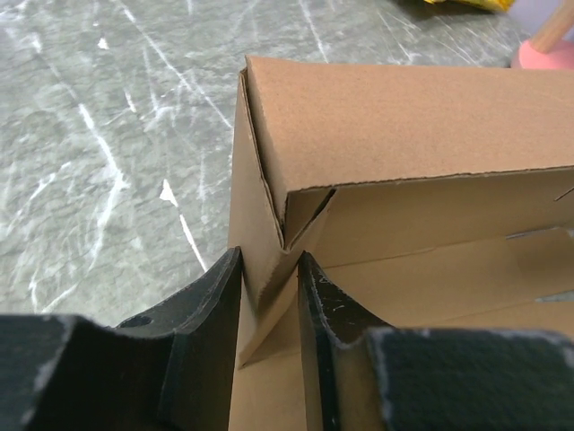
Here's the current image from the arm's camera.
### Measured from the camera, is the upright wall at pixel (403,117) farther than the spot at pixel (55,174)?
no

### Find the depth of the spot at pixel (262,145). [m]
Maybe 0.100 m.

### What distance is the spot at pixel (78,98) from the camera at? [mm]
The spot at pixel (78,98) sits about 319 mm away.

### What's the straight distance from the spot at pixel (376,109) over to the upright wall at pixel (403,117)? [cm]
approx 0.9 cm

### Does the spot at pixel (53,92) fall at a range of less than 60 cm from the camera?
yes

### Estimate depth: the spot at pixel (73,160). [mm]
Somewhere near 287 mm.

